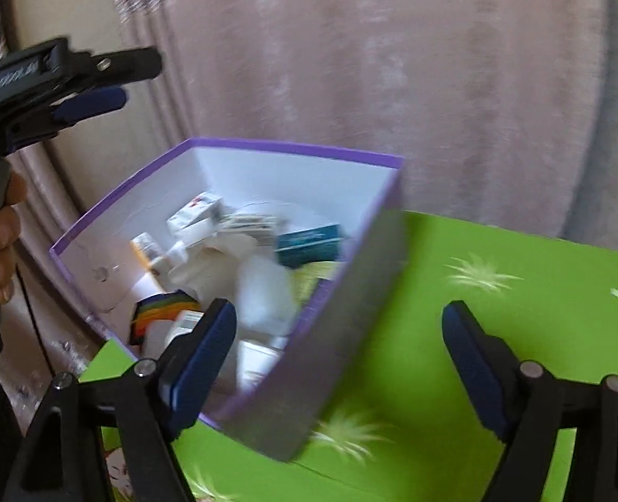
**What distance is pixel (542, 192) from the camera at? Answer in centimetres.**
44.6 centimetres

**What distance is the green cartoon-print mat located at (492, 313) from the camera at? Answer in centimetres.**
25.7 centimetres

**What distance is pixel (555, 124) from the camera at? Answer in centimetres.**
36.4 centimetres

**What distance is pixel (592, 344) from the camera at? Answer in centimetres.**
19.7 centimetres

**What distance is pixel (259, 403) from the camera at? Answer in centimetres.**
14.5 centimetres

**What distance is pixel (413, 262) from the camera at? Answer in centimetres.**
32.1 centimetres

